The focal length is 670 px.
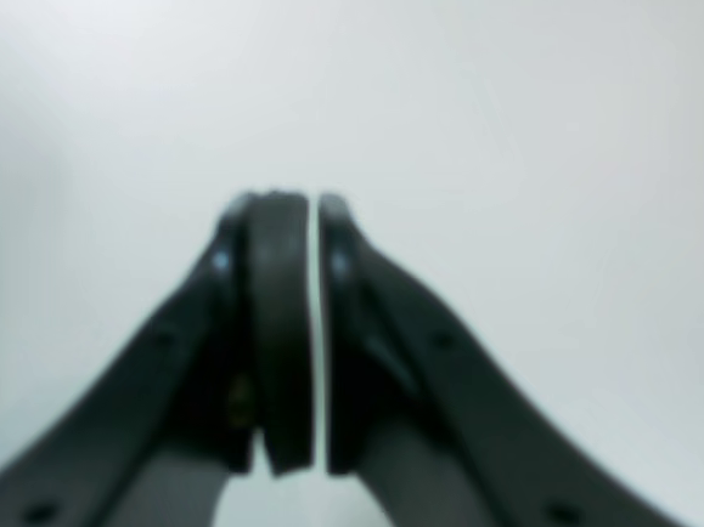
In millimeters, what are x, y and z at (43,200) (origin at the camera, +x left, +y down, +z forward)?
(81, -16, 170)

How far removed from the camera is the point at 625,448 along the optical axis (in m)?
0.192

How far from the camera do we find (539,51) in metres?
0.199

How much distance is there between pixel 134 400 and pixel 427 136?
13.7 cm

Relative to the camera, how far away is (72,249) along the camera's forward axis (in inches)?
6.68

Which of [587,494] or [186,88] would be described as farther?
[186,88]

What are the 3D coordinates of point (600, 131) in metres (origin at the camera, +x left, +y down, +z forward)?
(-0.071, -0.038, 0.200)

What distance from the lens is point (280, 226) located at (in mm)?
97

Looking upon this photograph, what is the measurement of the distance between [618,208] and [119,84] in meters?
0.144

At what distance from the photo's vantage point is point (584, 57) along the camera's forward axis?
20.2 centimetres

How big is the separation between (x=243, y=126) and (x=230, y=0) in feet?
0.116

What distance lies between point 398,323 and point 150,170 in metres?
0.112

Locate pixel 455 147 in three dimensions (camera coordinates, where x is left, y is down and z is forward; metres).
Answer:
(-0.029, -0.033, 0.192)

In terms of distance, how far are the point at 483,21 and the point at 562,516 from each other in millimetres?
167

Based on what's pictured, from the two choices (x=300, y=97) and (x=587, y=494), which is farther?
(x=300, y=97)

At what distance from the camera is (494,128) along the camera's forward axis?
0.194 m

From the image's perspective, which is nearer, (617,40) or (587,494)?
(587,494)

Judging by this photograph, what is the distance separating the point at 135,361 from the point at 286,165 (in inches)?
4.37

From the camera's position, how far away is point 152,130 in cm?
17.6

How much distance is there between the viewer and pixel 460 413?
0.071 meters

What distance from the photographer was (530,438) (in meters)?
0.068
